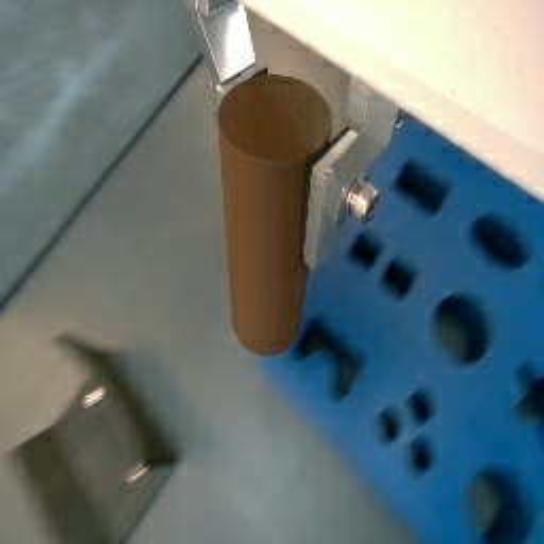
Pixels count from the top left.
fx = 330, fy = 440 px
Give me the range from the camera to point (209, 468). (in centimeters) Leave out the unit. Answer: 31.5
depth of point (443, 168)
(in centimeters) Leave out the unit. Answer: 29.8
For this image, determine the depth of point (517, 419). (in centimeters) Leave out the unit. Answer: 24.1
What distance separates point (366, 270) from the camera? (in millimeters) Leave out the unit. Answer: 287
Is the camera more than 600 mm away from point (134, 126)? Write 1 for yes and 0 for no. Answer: 0
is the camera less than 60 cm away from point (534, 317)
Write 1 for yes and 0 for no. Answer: 1
